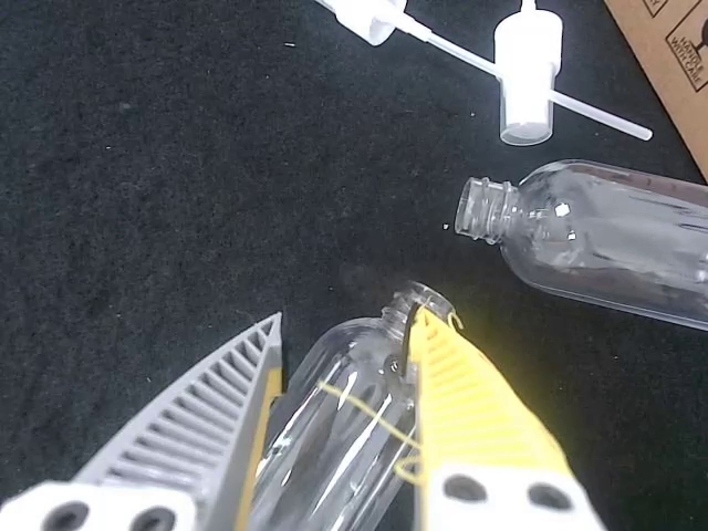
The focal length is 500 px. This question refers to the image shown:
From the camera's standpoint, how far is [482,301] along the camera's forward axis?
0.174m

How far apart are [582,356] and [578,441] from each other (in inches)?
1.07

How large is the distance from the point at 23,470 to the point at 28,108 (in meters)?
0.133

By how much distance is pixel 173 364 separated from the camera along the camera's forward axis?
17.0 cm

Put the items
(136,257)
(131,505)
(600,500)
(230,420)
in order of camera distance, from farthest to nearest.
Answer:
1. (136,257)
2. (600,500)
3. (230,420)
4. (131,505)

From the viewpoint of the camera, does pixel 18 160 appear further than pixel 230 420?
Yes

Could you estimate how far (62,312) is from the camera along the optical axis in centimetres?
17.5

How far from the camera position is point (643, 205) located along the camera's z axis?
0.454ft

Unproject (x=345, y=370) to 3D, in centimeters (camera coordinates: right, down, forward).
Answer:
(0.2, 3.5, 15.7)

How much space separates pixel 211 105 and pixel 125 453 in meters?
0.144

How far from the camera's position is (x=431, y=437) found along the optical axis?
3.58 inches

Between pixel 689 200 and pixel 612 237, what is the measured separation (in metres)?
0.024

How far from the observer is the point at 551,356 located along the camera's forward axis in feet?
0.554

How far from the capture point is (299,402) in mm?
156

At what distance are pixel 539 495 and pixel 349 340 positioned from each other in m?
0.092

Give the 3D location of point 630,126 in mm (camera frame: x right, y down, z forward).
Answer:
(108, -49, 188)

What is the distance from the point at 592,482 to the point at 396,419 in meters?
0.068

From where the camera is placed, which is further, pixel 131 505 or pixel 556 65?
pixel 556 65

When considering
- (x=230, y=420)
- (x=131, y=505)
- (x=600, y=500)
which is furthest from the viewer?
(x=600, y=500)

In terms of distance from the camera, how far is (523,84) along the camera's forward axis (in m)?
0.180

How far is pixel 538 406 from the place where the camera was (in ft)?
0.541

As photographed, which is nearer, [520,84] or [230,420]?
[230,420]

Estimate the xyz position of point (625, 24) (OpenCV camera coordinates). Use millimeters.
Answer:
(112, -91, 197)
